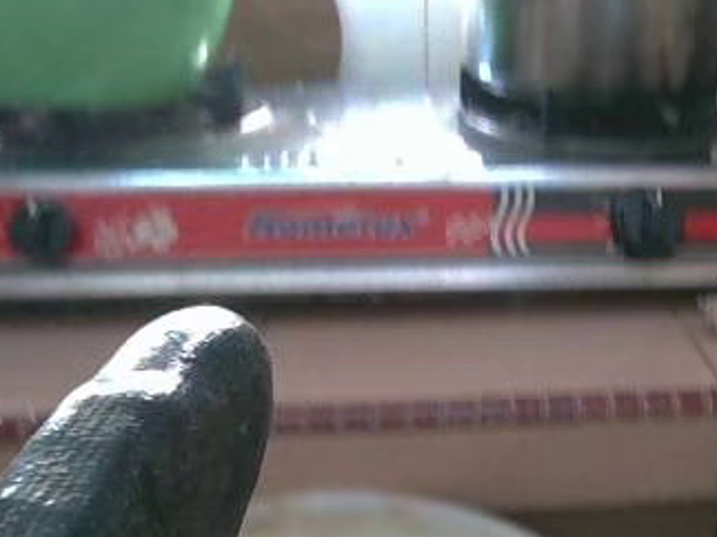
Determine the distance from the spot at pixel x=402, y=149 to the spot at pixel x=209, y=433.
[A] 22 inches
[B] 13 inches
[C] 7 inches
Answer: [A]
the depth at the spot at pixel x=16, y=167?
[A] 50 inches
[B] 24 inches
[C] 12 inches
[D] 6 inches
Answer: [B]
Give me the range from the camera to the spot at pixel x=471, y=120.
[A] 10 inches
[B] 47 inches
[C] 28 inches
[D] 16 inches
Answer: [C]
In terms of depth, which comes first from the camera: the spot at pixel x=549, y=380 or the spot at pixel x=183, y=280?
[A] the spot at pixel x=183, y=280
[B] the spot at pixel x=549, y=380
Answer: [B]
Checking: how far is the spot at pixel x=16, y=167 from the spot at pixel x=471, y=120?
[A] 13 inches
[B] 19 inches
Answer: [A]
Guess how far the spot at pixel x=402, y=149 is from the lens.
[A] 16 inches
[B] 10 inches
[C] 40 inches
[D] 25 inches
Answer: [D]
Which is farther away in this picture, the spot at pixel x=662, y=327 or the spot at pixel x=209, y=433?
[A] the spot at pixel x=662, y=327
[B] the spot at pixel x=209, y=433
Answer: [A]
